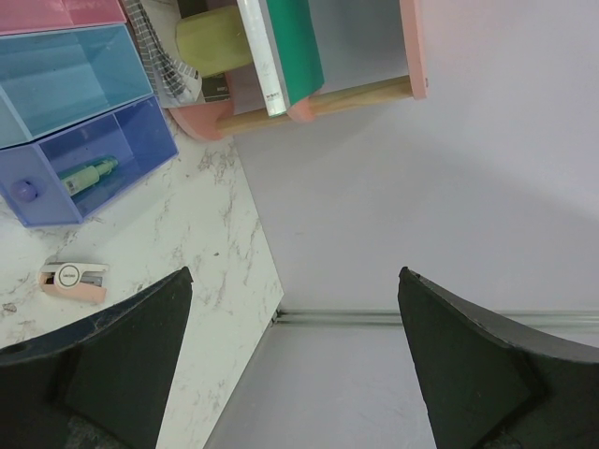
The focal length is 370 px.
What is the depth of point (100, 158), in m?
0.424
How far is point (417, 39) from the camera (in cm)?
39.6
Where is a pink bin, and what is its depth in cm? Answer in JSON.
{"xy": [21, 16], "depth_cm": 35.6}
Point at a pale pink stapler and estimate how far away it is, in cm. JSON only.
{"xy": [71, 280], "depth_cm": 35.5}
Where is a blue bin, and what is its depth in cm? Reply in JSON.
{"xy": [65, 77], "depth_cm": 39.1}
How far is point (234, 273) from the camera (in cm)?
67.5
